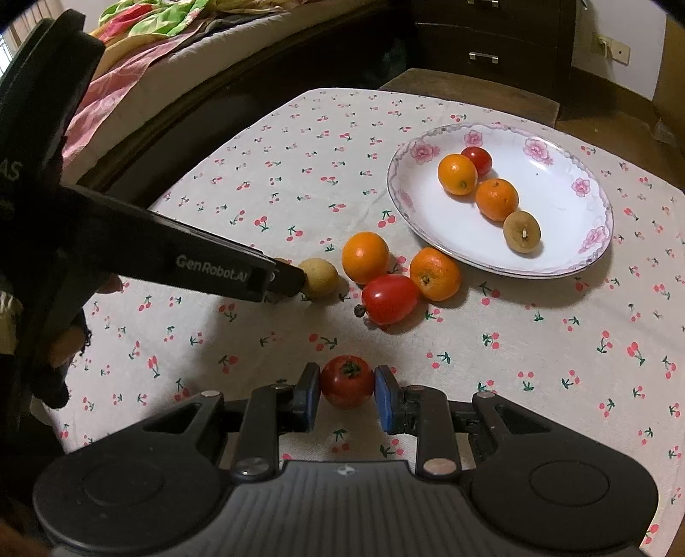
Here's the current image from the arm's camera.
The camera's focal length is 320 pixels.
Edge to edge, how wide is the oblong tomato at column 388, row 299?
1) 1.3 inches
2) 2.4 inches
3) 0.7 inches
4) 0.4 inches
1)
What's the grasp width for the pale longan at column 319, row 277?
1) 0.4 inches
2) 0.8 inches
2)
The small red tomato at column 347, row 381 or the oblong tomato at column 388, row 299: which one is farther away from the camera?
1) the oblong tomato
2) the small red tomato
1)
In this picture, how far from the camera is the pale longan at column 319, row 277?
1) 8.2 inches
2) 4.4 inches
1)
